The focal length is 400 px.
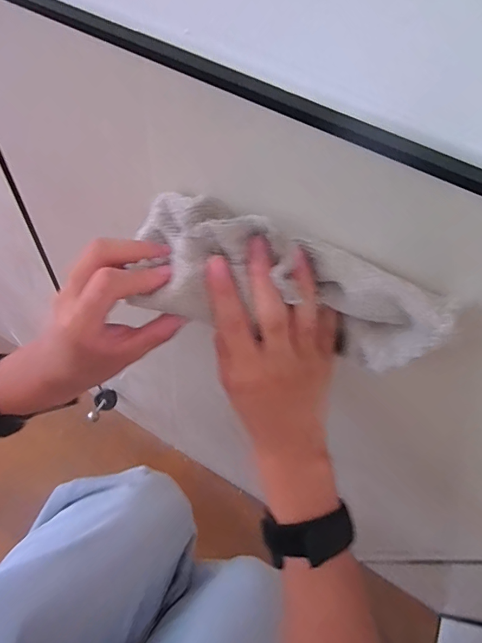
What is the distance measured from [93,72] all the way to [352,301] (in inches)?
13.13

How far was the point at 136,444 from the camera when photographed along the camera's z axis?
0.86 meters

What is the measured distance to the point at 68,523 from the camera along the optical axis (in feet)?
1.47

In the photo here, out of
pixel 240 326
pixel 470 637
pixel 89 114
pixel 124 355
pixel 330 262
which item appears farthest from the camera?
pixel 470 637

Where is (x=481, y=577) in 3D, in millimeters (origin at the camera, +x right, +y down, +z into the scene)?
(406, 431, 730)

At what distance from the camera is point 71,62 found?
344 mm

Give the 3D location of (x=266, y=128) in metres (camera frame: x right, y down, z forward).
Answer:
(0.030, -0.232, 0.473)

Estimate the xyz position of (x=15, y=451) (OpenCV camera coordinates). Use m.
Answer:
(-0.460, 0.262, 0.811)

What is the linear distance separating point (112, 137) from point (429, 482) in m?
0.56

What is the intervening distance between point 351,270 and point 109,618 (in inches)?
16.61

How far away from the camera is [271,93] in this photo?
0.18 meters

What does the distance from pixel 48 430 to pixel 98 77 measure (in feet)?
2.34

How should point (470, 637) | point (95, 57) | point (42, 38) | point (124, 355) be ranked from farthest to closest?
point (470, 637), point (95, 57), point (42, 38), point (124, 355)

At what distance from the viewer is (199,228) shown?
22.9 cm

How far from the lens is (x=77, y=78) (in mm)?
361

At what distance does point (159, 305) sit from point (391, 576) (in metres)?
0.78

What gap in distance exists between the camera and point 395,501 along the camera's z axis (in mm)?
572

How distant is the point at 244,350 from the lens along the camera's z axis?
0.26 metres

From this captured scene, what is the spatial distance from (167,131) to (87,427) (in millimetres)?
660

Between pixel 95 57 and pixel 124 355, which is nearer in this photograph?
pixel 124 355

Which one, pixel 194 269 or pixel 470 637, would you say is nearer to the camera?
pixel 194 269

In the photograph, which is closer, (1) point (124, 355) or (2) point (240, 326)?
(2) point (240, 326)

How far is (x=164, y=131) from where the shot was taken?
452mm
